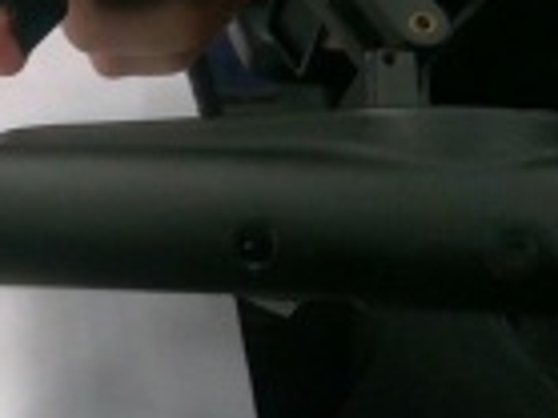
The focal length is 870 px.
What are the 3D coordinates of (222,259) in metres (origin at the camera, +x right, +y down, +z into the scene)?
(-0.005, 0.004, 0.075)

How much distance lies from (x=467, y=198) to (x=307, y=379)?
264 mm

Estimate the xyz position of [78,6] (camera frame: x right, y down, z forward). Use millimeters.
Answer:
(-52, -53, 221)

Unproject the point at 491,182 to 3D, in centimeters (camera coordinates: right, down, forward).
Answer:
(1.7, -0.2, 8.0)

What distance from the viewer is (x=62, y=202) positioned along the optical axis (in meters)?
0.073

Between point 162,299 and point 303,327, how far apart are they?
5.9cm

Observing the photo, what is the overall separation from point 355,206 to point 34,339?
0.789 ft

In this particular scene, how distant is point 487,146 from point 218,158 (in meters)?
0.024

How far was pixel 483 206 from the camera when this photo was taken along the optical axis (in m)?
0.078

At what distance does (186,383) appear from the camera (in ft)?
0.995

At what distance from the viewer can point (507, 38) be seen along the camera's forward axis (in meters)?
0.327

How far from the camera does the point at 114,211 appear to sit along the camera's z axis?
0.241 ft

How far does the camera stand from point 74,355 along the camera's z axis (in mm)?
295

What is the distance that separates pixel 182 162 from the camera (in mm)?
76

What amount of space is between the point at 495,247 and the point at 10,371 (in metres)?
0.234

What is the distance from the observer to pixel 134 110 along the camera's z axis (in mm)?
427

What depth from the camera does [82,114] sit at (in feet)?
1.350
